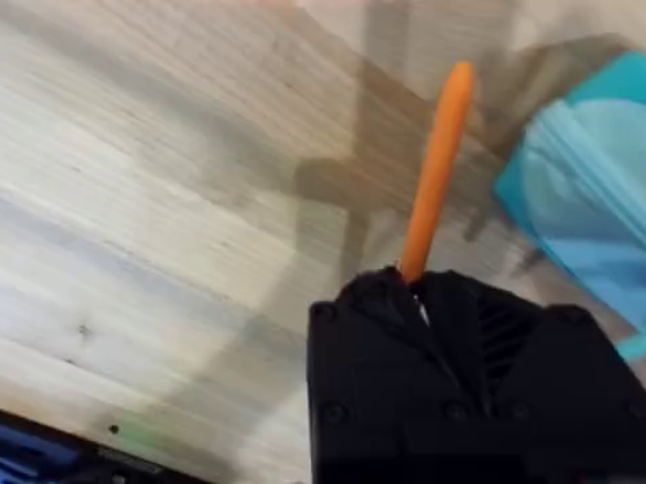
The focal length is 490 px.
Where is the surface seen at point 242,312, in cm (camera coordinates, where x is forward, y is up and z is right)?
(26.7, -3.9, -4.4)

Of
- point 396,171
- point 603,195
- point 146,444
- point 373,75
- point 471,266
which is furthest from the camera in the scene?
point 146,444

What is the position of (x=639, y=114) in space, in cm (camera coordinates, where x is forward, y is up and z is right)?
(18.0, 4.5, 11.3)

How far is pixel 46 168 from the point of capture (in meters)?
0.217

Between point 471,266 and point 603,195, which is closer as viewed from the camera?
point 603,195

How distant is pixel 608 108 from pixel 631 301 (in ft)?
0.292

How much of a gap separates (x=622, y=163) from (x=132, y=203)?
200 millimetres

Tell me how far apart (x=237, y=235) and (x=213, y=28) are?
3.73 inches

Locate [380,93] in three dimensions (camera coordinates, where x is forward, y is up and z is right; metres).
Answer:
(0.209, 0.063, 0.024)

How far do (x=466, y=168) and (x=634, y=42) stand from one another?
0.080 m

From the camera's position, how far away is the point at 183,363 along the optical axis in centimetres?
28.3

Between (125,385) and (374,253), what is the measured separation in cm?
17.0

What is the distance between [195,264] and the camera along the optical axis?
24.9 cm

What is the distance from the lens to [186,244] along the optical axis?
24.2 centimetres

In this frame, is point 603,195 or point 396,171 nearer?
point 603,195

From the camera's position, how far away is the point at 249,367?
0.944ft

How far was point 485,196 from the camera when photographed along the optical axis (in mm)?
238

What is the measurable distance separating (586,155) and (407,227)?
0.089 meters

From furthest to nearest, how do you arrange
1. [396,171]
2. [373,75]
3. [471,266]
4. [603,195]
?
[471,266], [396,171], [373,75], [603,195]

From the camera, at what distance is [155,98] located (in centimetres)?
20.4

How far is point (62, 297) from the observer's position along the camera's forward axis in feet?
0.833

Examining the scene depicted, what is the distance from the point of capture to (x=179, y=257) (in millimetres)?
246
